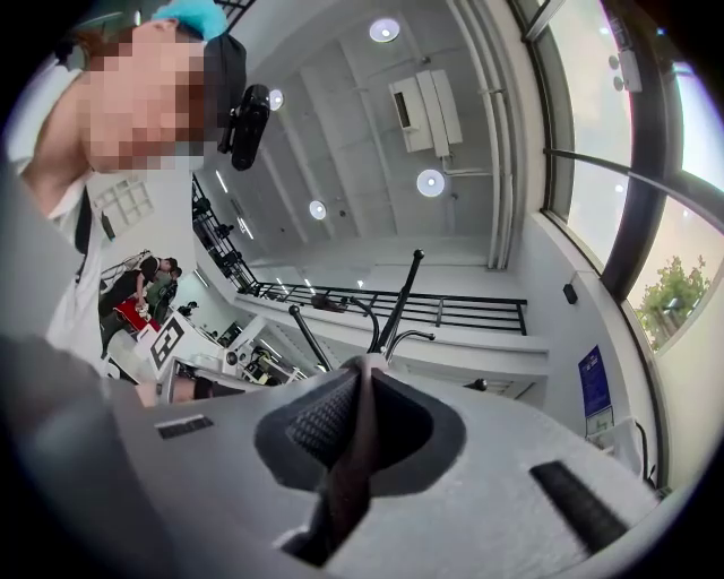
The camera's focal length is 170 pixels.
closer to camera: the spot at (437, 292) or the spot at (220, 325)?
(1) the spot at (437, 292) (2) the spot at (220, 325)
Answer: 1
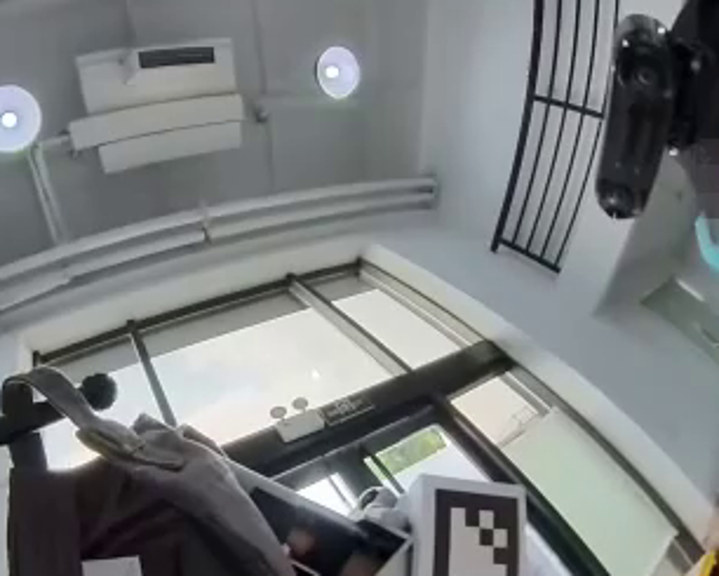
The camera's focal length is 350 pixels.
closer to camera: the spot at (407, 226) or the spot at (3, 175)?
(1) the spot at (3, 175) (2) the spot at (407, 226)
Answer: 1
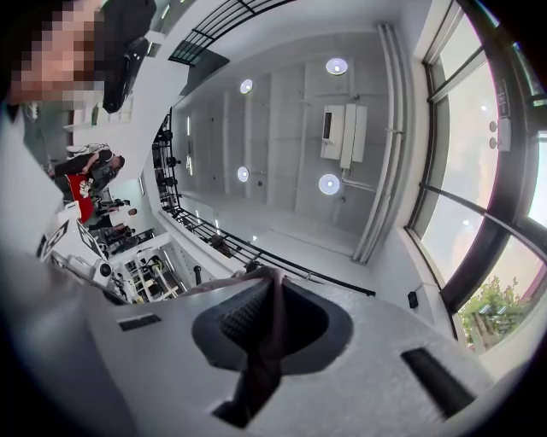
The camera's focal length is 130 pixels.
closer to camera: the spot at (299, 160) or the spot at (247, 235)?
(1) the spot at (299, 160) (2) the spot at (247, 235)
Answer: 1
